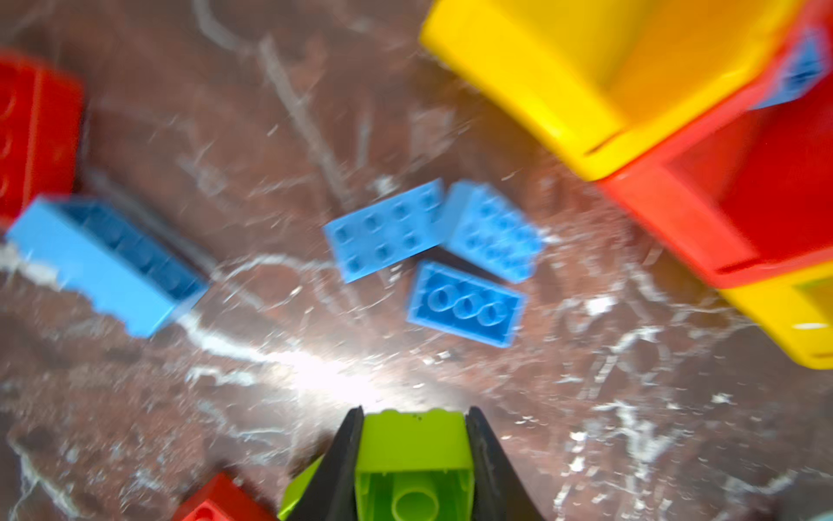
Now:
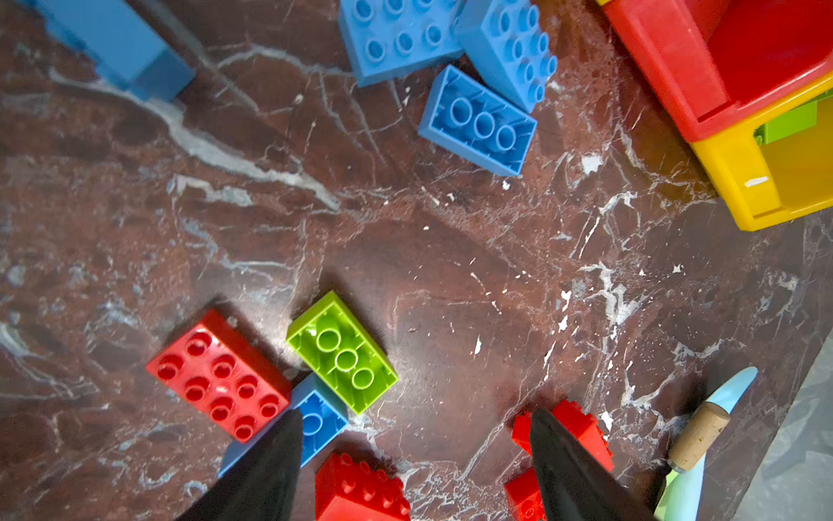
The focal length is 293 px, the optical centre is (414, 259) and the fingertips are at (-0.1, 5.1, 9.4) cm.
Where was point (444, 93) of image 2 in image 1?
[423, 287]
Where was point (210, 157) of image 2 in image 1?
[219, 349]
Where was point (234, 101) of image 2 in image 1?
[239, 303]
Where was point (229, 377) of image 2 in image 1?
out of view
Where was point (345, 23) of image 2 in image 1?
[329, 240]
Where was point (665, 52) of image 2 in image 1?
[668, 218]
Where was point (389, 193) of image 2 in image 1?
[379, 360]
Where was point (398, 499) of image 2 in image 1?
out of view
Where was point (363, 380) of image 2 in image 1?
out of view
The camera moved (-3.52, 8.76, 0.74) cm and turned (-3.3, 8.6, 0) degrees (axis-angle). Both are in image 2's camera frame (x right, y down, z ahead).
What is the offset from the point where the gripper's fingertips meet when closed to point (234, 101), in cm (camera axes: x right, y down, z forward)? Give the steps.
In image 1: (239, 303)
Lens distortion: small
Without the rotation = (239, 303) rotated by (3.3, -8.6, 0) degrees = (175, 290)
Disparity in y = 290 - 101 = 189 px
Pixels from centre = 290 - 259 = 31 px
Depth = (focal length * move down - pixels from centre * move ahead) / disparity = (293 * 8.76 - 31 * 0.74) / 189 = (2566.68 - 22.94) / 189 = 2543.74 / 189 = 13.5 cm
Right of the camera ≈ -8.4 cm
Down from the camera ≈ -6.8 cm
From the fingertips = (right, down, depth) - fingertips = (-8.4, -6.8, 13.5) - (-0.1, 5.1, 9.4) = (-8.3, -11.9, 4.1) cm
Is that point where the fingertips would close? no
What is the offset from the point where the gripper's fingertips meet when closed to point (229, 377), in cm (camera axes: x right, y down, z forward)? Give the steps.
In image 1: out of view, so can't triangulate
Estimated depth ≈ 15.2 cm
Right of the camera ≈ -9.6 cm
Down from the camera ≈ 5.8 cm
From the fingertips = (right, down, depth) - fingertips = (-9.6, 5.8, 15.2) - (-0.1, 5.1, 9.4) = (-9.5, 0.7, 5.8) cm
Is that point where the fingertips would close? no
